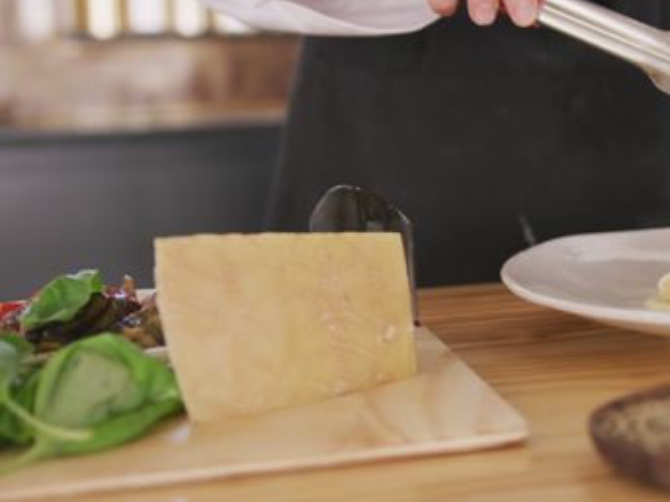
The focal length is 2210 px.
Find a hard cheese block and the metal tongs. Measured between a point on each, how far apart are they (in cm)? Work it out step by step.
Hard cheese block: pixel (282, 317), depth ≈ 85.6 cm
Metal tongs: pixel (614, 34), depth ≈ 99.6 cm
Gap across the image ≈ 17.5 cm
Depth gap = 99.6 - 85.6 = 14.0 cm
Total distance = √(gap across the image² + depth gap²) = √(17.5² + 14.0²) = 22.4 cm
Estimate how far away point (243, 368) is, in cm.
85.0
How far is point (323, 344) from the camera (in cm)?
86.9
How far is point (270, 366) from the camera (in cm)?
85.6
